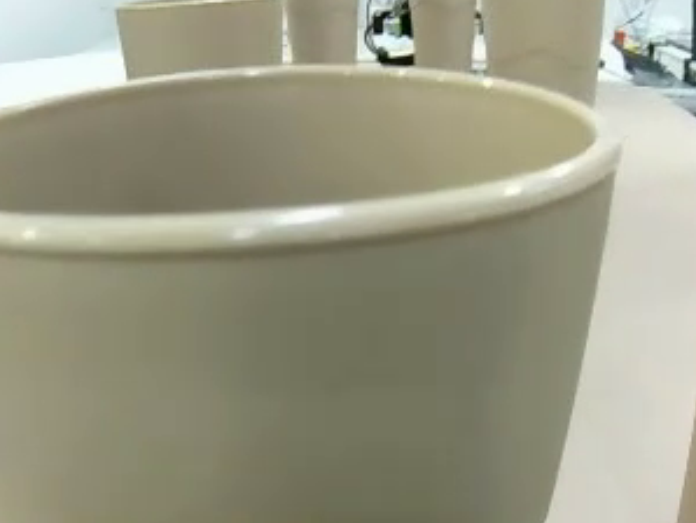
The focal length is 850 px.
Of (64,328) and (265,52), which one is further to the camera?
(265,52)

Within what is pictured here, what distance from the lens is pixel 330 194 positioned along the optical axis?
0.144m

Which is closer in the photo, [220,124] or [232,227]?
[232,227]

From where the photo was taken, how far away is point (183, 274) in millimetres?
59

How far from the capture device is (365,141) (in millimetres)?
139

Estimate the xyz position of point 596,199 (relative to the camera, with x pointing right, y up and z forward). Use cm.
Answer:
(2.3, 0.6, 7.7)

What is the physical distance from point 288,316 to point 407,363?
0.011 meters

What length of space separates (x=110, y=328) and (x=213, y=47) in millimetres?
361

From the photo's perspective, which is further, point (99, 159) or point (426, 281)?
point (99, 159)

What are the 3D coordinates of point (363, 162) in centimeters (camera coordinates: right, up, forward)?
(0.3, 1.6, 14.0)

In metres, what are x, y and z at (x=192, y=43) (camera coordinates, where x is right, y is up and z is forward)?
(-0.072, 0.107, 0.398)

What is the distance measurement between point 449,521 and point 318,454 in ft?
0.059

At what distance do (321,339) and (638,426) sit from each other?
304 mm

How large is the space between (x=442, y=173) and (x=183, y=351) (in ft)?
0.246

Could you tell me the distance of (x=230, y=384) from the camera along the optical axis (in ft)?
0.207

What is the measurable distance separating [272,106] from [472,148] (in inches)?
1.52

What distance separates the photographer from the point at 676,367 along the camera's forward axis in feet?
1.251

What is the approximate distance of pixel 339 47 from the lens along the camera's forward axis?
3.037 ft

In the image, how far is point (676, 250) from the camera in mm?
526

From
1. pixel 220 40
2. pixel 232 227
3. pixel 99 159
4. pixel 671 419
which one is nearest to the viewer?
pixel 232 227

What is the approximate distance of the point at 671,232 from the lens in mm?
561

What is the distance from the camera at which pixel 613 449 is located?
31.8cm

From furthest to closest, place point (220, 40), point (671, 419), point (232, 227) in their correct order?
point (220, 40), point (671, 419), point (232, 227)
